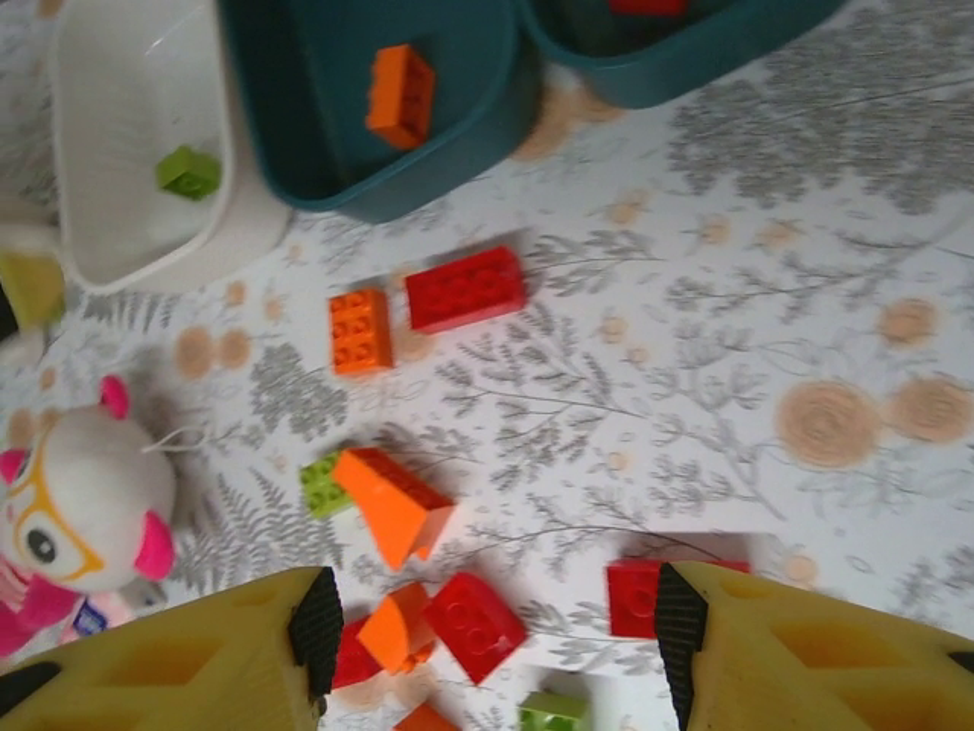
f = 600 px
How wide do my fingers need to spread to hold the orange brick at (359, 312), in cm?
approx. 3.4 cm
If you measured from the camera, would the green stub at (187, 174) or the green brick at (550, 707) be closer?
the green brick
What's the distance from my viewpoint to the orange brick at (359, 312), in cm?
approx. 35.2 cm
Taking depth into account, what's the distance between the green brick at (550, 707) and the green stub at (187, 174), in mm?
approx. 403 mm
